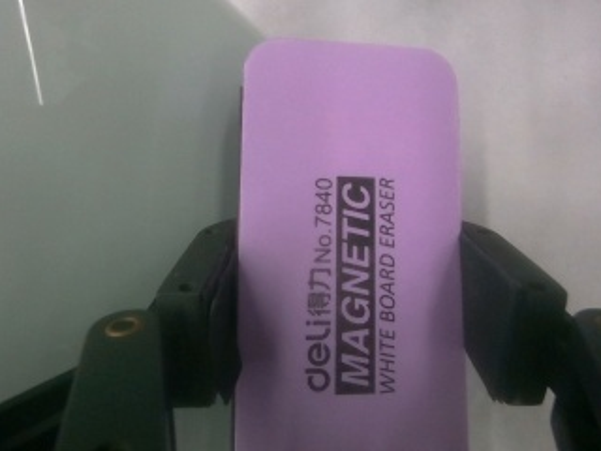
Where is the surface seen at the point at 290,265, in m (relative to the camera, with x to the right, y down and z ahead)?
(-0.002, 0.008, 0.078)

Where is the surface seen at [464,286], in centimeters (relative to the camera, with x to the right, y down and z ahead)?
(3.2, 1.2, 8.0)

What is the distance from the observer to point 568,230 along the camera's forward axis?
0.449ft

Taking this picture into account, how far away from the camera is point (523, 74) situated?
0.513 ft

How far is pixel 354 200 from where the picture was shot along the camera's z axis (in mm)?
80

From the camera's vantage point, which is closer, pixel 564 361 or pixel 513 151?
pixel 564 361

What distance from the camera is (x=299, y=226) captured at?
7.9cm

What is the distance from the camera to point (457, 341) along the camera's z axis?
3.12 inches

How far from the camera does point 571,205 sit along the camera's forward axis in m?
0.139

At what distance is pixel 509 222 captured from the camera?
0.142 meters

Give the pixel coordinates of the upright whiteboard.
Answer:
[47,188]

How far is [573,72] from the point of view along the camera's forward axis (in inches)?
5.96

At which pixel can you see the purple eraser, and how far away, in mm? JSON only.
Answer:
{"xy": [348, 247], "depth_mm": 79}

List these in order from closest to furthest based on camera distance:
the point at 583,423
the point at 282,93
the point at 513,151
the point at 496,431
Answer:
the point at 583,423
the point at 282,93
the point at 496,431
the point at 513,151

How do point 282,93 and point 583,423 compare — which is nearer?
point 583,423

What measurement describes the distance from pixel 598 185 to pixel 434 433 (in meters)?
0.112

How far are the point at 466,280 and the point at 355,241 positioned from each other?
2.3 centimetres

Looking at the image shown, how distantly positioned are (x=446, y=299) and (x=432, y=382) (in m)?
0.016

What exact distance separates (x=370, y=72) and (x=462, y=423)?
0.239 ft
